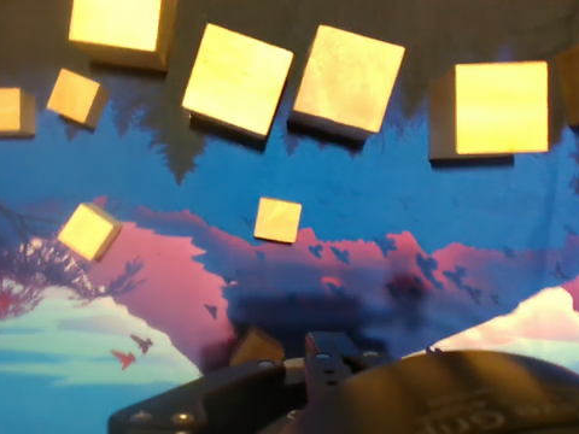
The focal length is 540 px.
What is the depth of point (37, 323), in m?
0.429
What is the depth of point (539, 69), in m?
0.360
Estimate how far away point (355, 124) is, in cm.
36.0
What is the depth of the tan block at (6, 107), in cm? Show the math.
Physical size ≈ 3.3 cm
Endpoints: (6, 88), (6, 134)
Apparent size = 134 − 88 = 46 px
Distance from the camera = focal length × physical size ÷ apparent size = 540 × 3.3 ÷ 46 = 38.7 cm
